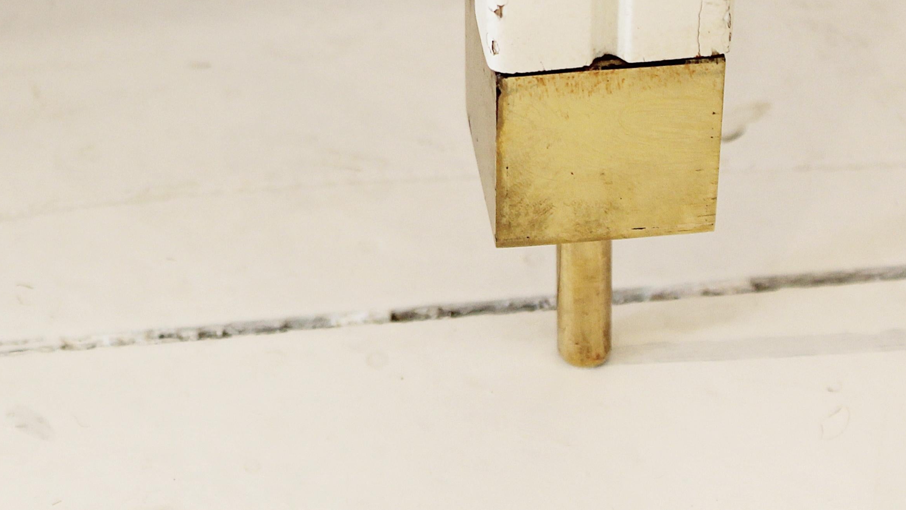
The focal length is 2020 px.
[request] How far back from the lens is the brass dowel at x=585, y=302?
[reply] Maybe 40.7 cm.
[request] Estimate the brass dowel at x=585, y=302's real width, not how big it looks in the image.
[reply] Best guess: 1.1 cm.
